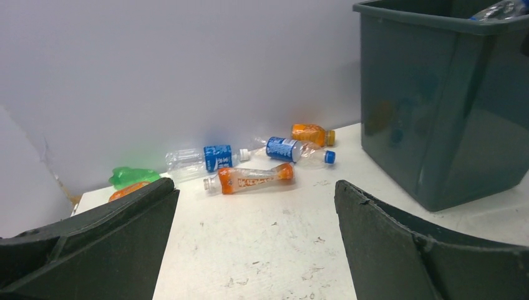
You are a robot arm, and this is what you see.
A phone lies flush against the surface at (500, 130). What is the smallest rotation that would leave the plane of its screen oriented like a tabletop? 88°
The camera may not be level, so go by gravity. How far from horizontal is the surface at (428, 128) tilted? 87°
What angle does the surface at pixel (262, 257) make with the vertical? 90°
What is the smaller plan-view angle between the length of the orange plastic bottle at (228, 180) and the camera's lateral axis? 1°
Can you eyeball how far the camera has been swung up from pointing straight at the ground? 56°
